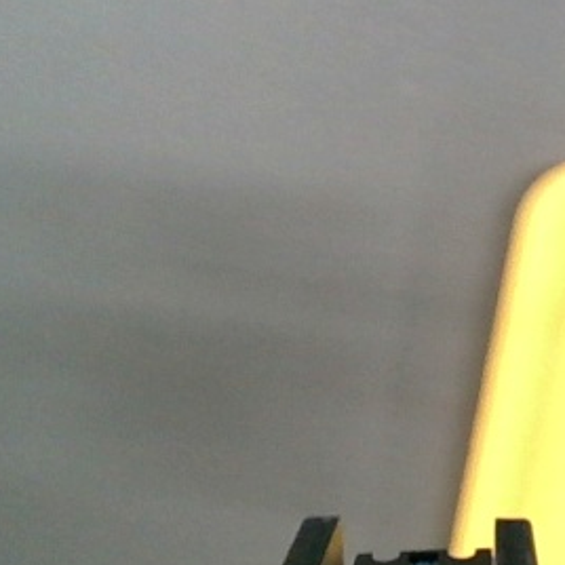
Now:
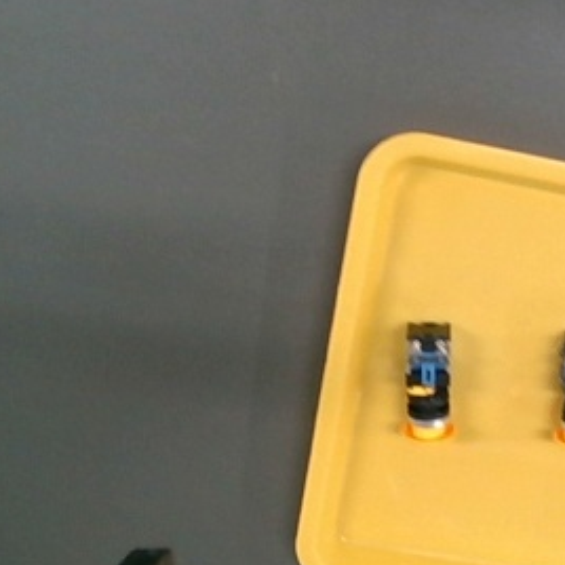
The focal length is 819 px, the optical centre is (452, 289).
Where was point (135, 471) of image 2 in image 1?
out of view
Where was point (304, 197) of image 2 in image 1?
[447, 238]
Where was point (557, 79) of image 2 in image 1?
out of view
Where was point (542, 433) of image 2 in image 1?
out of view
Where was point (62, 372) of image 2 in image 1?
[150, 447]
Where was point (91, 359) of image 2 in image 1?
[184, 434]
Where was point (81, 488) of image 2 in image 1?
out of view
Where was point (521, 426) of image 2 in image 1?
out of view
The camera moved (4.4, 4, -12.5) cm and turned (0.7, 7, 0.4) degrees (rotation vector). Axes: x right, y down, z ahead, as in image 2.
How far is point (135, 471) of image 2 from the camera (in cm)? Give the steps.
Match in image 1: out of view, so can't triangulate
Depth by eye ≈ 59.1 cm
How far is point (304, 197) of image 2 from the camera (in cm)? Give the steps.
Match in image 1: (447, 238)
Lens distortion: small
With the camera's turn undone = (447, 238) rotated by (-0.7, -7, -0.4) degrees = (346, 248)
Shift in y = 248 - 197 = 51 px
Pixels from centre = 248 - 289 = -41 px
Depth = (focal length · move down - pixels from centre · move ahead) / shift = (819 · 4 - (-41) · (-12.5)) / 51 = (3276 - 512.5) / 51 = 2763.5 / 51 = 54.2 cm
